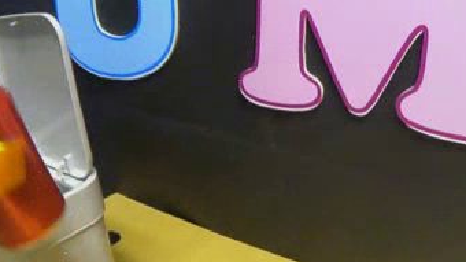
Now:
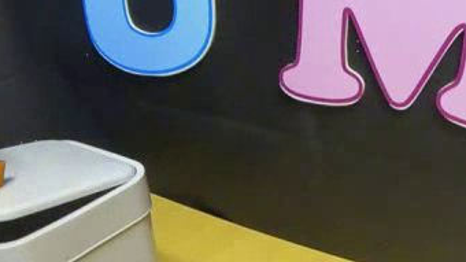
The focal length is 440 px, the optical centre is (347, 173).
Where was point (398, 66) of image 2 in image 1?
[356, 70]
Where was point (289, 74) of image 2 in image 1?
[249, 79]
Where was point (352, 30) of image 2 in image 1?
[311, 33]
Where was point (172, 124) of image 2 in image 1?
[139, 128]
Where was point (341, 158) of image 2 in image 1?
[304, 164]
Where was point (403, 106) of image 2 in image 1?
[362, 112]
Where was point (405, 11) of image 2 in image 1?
[363, 13]
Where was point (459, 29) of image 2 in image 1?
[418, 31]
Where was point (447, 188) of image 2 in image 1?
[411, 197]
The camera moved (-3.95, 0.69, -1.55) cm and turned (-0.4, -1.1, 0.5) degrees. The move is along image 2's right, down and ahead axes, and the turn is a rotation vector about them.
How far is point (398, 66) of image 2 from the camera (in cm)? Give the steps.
In image 1: (356, 70)
Lens distortion: too large to triangulate
Estimated depth ≈ 48.7 cm
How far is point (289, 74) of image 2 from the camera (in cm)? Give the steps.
In image 1: (249, 79)
Lens distortion: too large to triangulate
Estimated depth ≈ 55.4 cm
